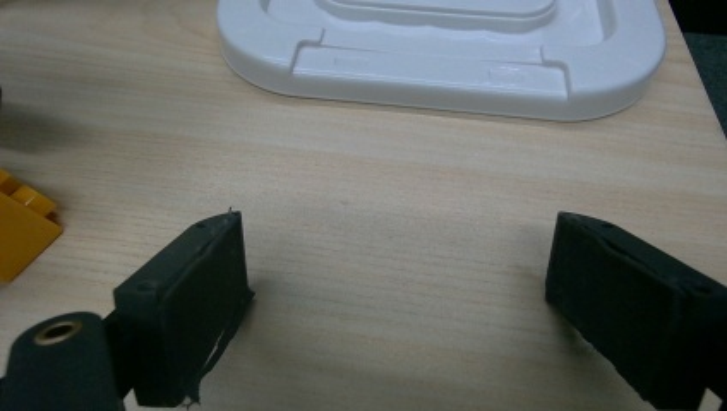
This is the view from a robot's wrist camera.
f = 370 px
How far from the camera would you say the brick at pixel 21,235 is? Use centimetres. 10.0 centimetres or so.
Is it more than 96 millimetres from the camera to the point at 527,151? yes
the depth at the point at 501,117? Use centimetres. Depth: 13.0 centimetres.
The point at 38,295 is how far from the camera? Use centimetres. The camera is 10.0 centimetres from the point at 38,295.
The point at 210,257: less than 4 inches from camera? yes
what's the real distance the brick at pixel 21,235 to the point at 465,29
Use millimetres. Estimated: 158 millimetres.
